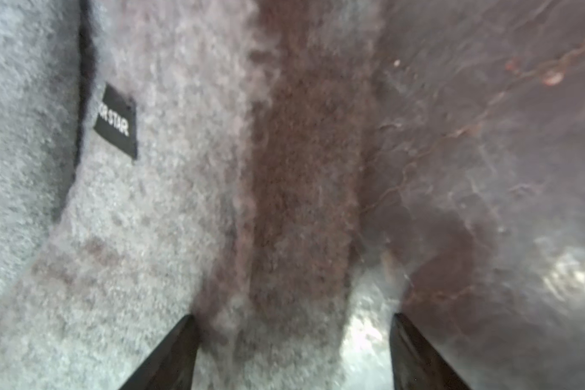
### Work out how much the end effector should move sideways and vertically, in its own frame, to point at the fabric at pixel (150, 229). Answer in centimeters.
4.6 centimeters to the left, 3.0 centimeters up

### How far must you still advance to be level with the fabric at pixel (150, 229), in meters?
0.012 meters

